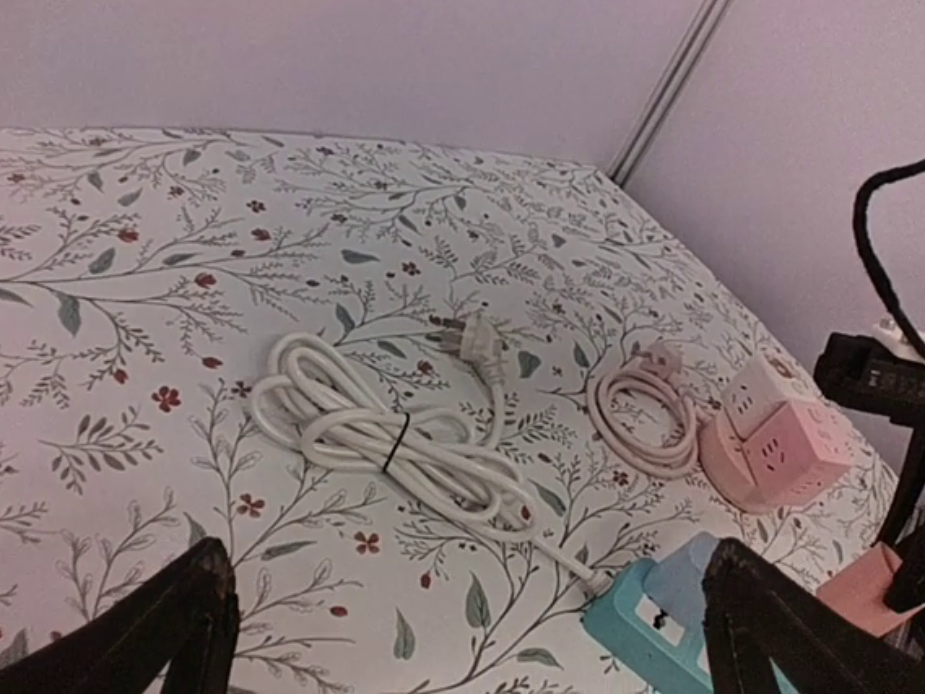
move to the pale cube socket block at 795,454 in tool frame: 9.5 in to the right, 6.6 in down, 8.2 in forward
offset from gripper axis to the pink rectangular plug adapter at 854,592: 7.1 in to the right, 4.7 in down
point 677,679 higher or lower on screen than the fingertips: lower
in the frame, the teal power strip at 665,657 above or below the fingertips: below
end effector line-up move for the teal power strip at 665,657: 4.1 in to the right, 7.4 in down
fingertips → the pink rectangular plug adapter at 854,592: 8.7 in
